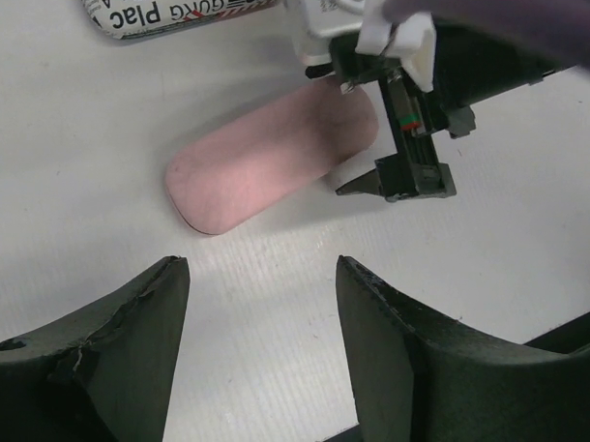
Q1. Distance the end effector must still advance to come level with the oblong pink case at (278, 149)?
a. 14.3 cm b. 20.5 cm c. 10.0 cm
A1. a

Q2. What's the left-right separation from the fingertips to the oblong pink case, in cm?
A2. 0.4 cm right

